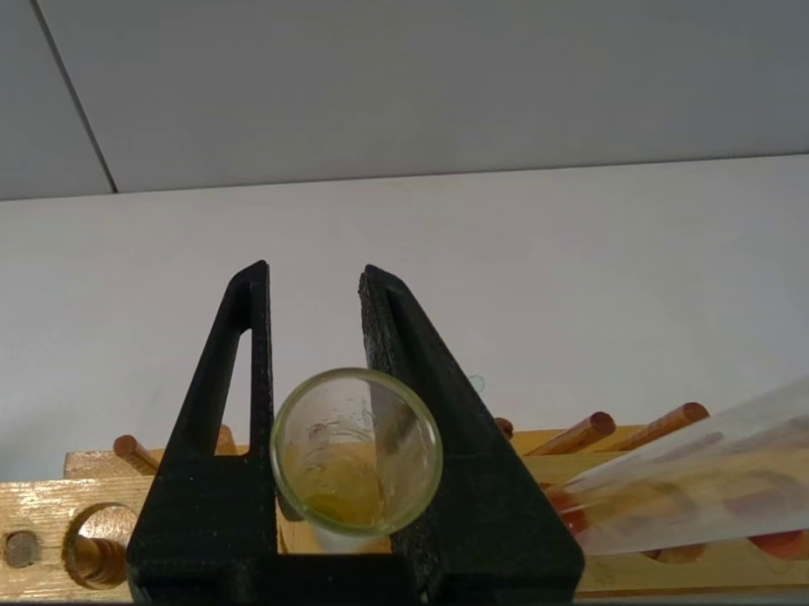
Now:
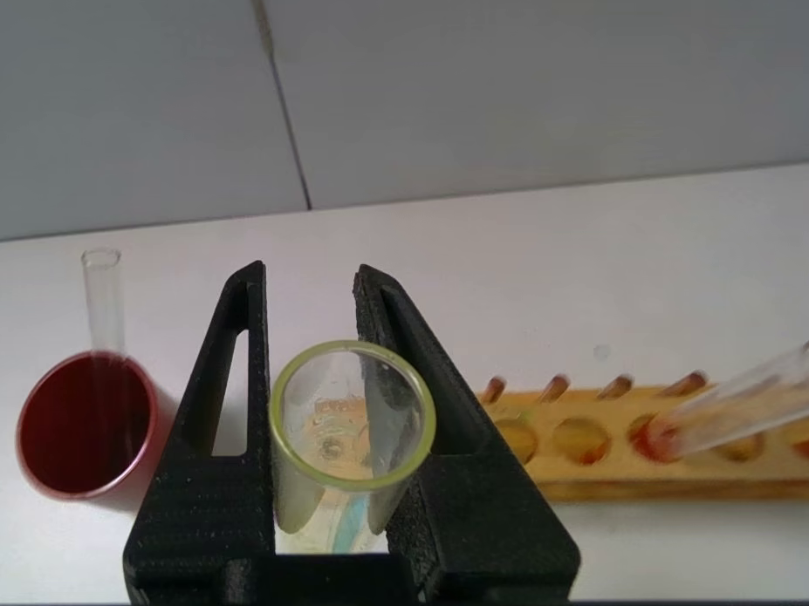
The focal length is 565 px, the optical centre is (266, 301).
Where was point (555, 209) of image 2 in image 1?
[428, 203]
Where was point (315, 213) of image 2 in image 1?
[125, 196]
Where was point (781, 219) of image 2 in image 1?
[681, 225]
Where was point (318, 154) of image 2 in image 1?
[115, 106]
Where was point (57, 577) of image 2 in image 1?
out of view
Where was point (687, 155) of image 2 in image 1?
[579, 143]
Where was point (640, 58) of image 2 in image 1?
out of view
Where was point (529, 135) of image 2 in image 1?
[392, 98]
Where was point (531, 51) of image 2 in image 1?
out of view
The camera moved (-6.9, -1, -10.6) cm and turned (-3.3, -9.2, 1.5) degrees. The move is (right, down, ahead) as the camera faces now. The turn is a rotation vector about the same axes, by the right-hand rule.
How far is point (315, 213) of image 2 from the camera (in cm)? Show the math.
Same point in image 1: (125, 196)
Lens distortion: small
Without the rotation = (125, 196) rotated by (3.3, 9.2, -1.5) degrees = (214, 168)
Disparity in x = 214 - 315 = -101 px
Pixels from centre = 214 - 266 = -52 px
Depth = (focal length × move right - pixels from centre × move ahead) / disparity = (565 × (-6.9) - (-52) × (-10.6)) / (-101) = (-3898.5 - 551.2) / (-101) = -4449.7 / (-101) = 44.1 cm
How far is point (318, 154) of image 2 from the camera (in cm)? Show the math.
Same point in image 1: (115, 106)
Lens distortion: small
Without the rotation = (115, 106) rotated by (3.3, 9.2, -1.5) degrees = (201, 78)
Disparity in x = 201 - 318 = -117 px
Pixels from centre = 201 - 266 = -65 px
Depth = (focal length × move right - pixels from centre × move ahead) / disparity = (565 × (-6.9) - (-65) × (-10.6)) / (-117) = (-3898.5 - 689) / (-117) = -4587.5 / (-117) = 39.2 cm
